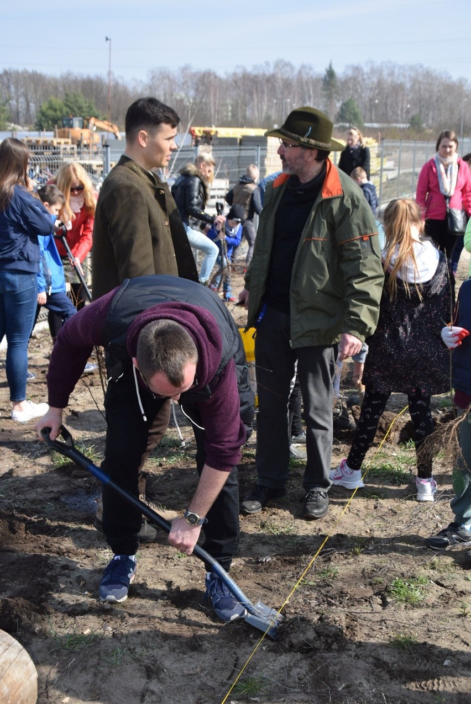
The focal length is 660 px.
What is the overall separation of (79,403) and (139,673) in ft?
10.8

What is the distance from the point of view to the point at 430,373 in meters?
3.68

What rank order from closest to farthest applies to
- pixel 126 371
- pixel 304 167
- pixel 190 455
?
pixel 126 371, pixel 304 167, pixel 190 455

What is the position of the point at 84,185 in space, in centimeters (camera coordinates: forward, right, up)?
(607, -139, 153)

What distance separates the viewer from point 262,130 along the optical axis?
30.5 m

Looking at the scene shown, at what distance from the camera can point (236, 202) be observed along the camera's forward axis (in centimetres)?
990

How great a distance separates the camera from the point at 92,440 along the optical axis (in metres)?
4.88

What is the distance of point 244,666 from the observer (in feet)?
8.60

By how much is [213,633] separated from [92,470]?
2.85 feet

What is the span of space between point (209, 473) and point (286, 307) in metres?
1.36

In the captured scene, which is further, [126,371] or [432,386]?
[432,386]

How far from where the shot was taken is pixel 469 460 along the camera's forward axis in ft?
10.7

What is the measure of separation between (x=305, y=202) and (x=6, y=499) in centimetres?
247

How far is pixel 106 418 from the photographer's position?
9.55ft

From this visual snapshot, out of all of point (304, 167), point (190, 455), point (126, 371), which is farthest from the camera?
point (190, 455)

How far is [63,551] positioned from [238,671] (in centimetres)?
123

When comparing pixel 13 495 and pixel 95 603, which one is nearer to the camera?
pixel 95 603

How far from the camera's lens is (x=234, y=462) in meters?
2.52

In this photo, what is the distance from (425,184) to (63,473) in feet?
19.0

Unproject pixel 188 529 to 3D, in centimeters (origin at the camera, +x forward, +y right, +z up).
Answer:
(255, -18, -69)

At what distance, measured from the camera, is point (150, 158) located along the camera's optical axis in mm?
3383

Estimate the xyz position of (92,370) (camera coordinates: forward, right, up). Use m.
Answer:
(6.32, -1.36, -0.18)

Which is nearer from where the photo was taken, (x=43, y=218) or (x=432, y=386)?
(x=432, y=386)
